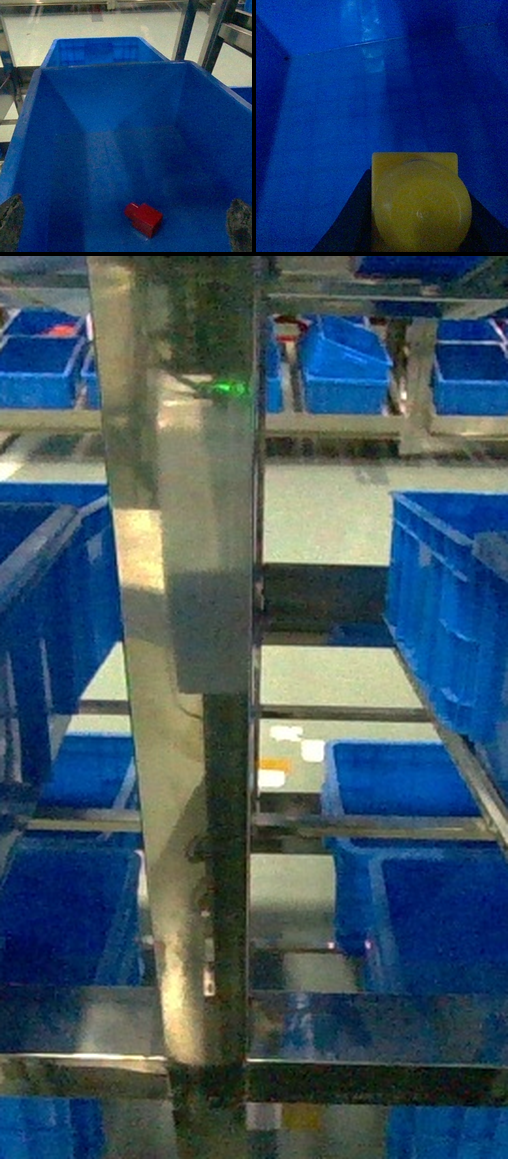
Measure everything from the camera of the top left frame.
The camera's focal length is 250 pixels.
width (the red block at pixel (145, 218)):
5.9 centimeters.
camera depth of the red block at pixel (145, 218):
37.5 centimeters.
